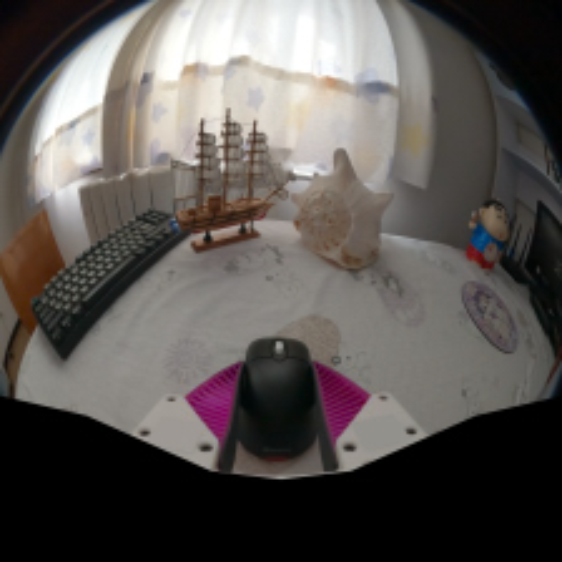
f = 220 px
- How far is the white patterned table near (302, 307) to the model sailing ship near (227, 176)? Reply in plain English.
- 9.1 inches
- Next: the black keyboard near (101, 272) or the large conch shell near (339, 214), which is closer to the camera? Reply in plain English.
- The black keyboard is nearer.
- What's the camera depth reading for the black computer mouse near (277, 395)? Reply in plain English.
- Roughly 4.6 inches.
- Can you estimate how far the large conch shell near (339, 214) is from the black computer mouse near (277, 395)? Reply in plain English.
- I get 12.1 inches.
